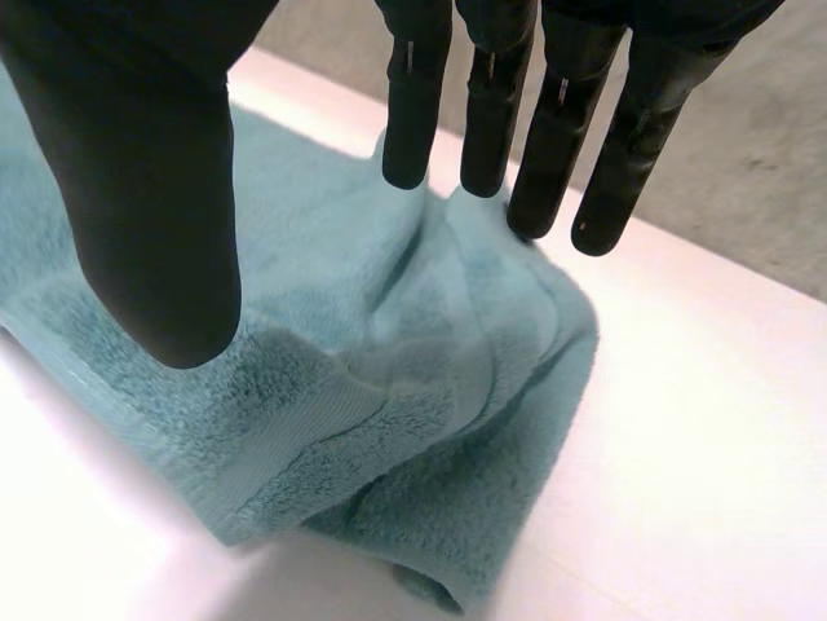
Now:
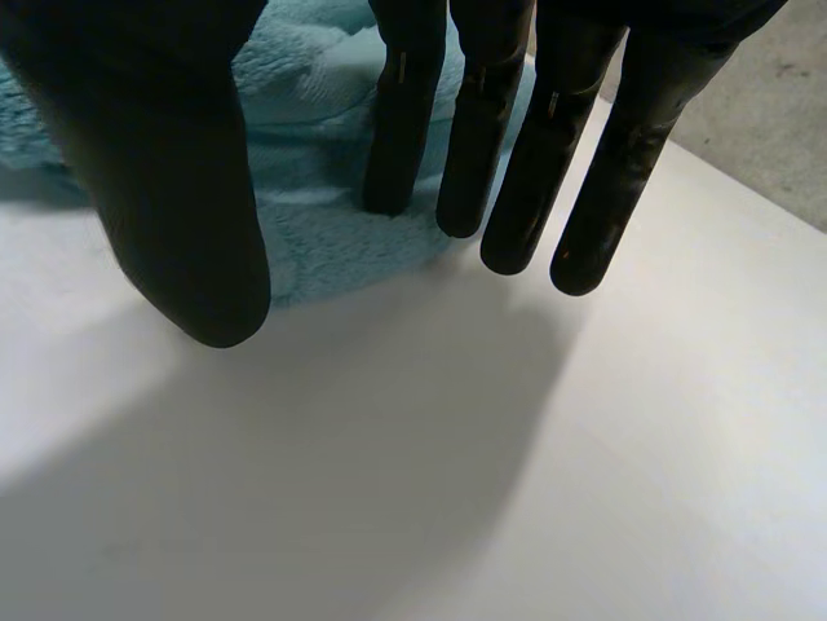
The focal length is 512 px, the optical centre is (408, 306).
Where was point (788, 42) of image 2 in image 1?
[753, 143]
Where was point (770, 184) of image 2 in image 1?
[759, 260]
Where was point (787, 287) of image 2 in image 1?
[794, 367]
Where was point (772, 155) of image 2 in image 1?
[756, 236]
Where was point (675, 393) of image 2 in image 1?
[718, 503]
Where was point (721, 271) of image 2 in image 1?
[733, 363]
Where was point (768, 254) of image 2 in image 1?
[770, 334]
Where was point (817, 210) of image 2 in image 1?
[805, 279]
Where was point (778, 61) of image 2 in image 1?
[748, 158]
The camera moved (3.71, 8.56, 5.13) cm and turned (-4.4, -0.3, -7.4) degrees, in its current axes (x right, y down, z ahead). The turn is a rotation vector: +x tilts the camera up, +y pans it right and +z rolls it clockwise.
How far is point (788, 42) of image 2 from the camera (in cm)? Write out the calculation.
Match in image 1: (753, 143)
Lens distortion: small
With the camera's turn undone = (753, 143) rotated by (4.4, 0.3, 7.4) degrees = (787, 146)
Shift in y = 146 - 42 = 104 px
Pixels from centre = 146 - 306 = -160 px
Depth = (focal length * move down - pixels from centre * move ahead) / shift = (512 * 8.56 - (-160) * 5.13) / 104 = (4382.72 - (-820.8)) / 104 = 5203.52 / 104 = 50.0 cm
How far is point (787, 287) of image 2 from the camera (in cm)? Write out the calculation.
Match in image 1: (794, 367)
Lens distortion: small
With the camera's turn undone = (794, 367) rotated by (4.4, 0.3, 7.4) degrees = (786, 377)
Shift in y = 377 - 287 = 90 px
Pixels from centre = 377 - 306 = 71 px
Depth = (focal length * move down - pixels from centre * move ahead) / shift = (512 * 8.56 - 71 * 5.13) / 90 = (4382.72 - 364.23) / 90 = 4018.49 / 90 = 44.6 cm
